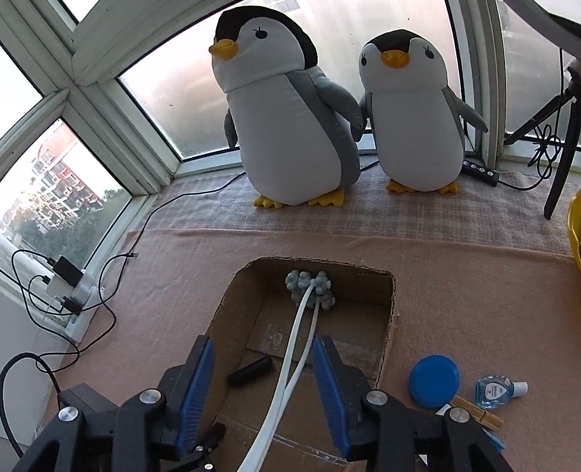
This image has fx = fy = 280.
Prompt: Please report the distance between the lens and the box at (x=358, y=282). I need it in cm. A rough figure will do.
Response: 26 cm

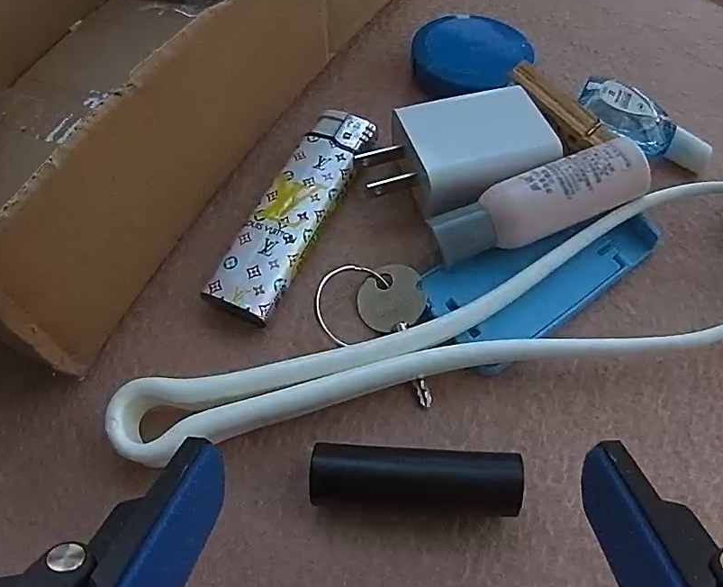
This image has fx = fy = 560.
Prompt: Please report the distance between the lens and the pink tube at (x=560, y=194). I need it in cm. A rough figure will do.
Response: 15 cm

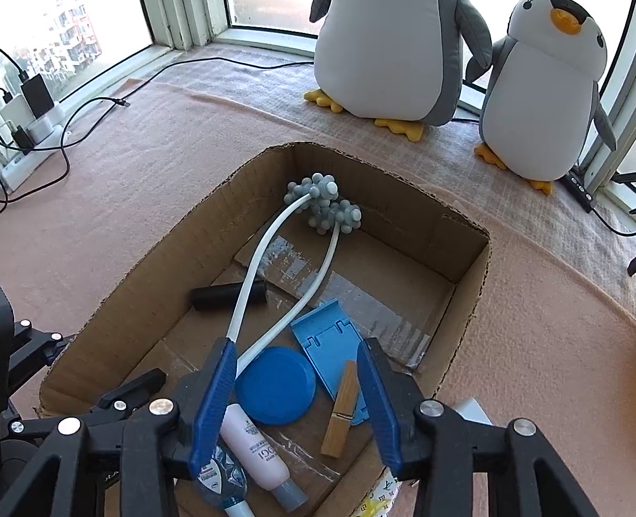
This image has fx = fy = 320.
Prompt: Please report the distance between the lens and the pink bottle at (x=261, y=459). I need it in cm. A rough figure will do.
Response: 15 cm

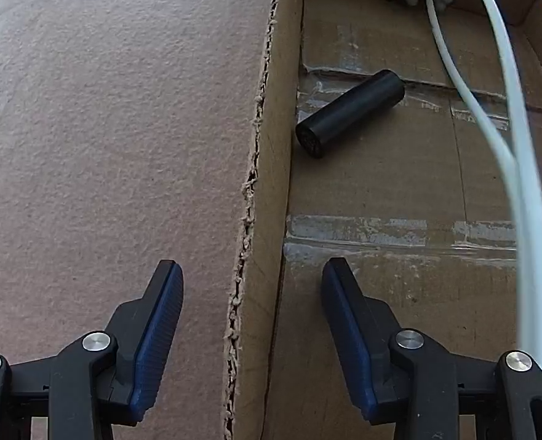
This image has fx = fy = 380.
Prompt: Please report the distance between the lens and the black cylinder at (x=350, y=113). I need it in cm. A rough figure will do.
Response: 14 cm

